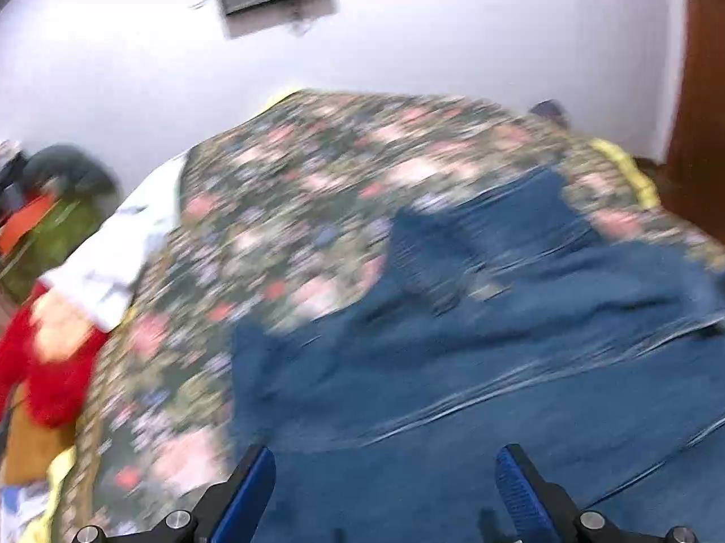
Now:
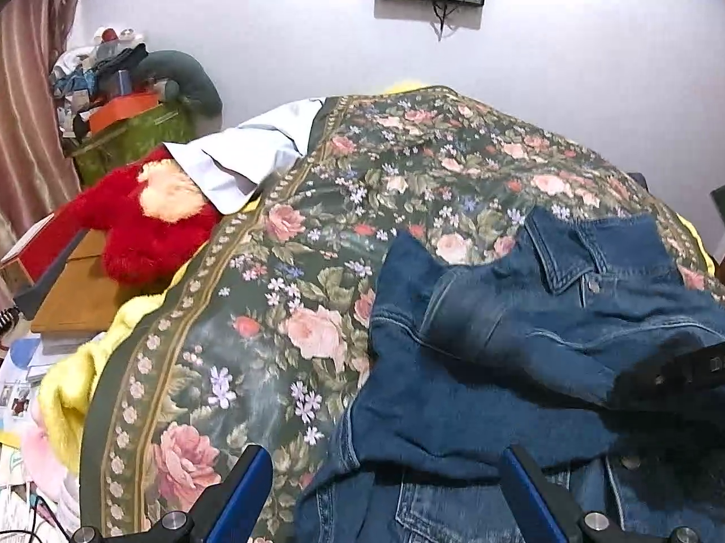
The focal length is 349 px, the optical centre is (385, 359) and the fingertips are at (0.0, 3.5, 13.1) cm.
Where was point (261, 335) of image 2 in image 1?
[142, 483]
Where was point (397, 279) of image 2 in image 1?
[242, 382]
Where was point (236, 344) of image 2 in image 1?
[126, 499]
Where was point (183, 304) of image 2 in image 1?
[81, 466]
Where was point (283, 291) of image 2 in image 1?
[150, 427]
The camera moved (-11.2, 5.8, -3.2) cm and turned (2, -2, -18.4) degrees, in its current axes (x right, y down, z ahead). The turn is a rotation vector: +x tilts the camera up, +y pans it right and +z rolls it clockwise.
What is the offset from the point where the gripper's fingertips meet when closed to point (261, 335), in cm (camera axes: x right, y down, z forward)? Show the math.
Match in image 1: (142, 483)
Lens distortion: too large to triangulate
Depth ≈ 24.6 cm
Right of the camera ≈ -9.2 cm
Down from the camera ≈ -1.7 cm
Offset = (right, down, depth) - fingertips = (-9.2, -1.7, 24.6) - (0.0, 3.5, 13.1) = (-9.2, -5.2, 11.5) cm
Between the fingers? no
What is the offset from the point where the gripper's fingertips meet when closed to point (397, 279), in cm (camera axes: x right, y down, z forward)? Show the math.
Match in image 1: (242, 382)
Lens distortion: small
With the camera's turn undone = (242, 382) rotated by (-2, 2, 18.4) degrees = (254, 350)
Shift in x = 254 - 397 = -143 px
Pixels from centre = 254 - 385 = -131 px
Depth = (focal length · move right - pixels from centre · move ahead) / shift = (349 · (-11.2) - (-131) · (-3.2)) / (-143) = (-3908.8 - 419.2) / (-143) = -4328 / (-143) = 30.3 cm
Right of the camera = (x - centre x) · depth / focal length = (397 - 385) · 30.3 / 349 = 1.0 cm
Down from the camera = (y - centre y) · depth / focal length = (279 - 359) · 30.3 / 349 = -6.9 cm
Offset = (right, down, depth) - fingertips = (1.0, -6.9, 30.3) - (0.0, 3.5, 13.1) = (1.0, -10.4, 17.2) cm
Between the fingers? no
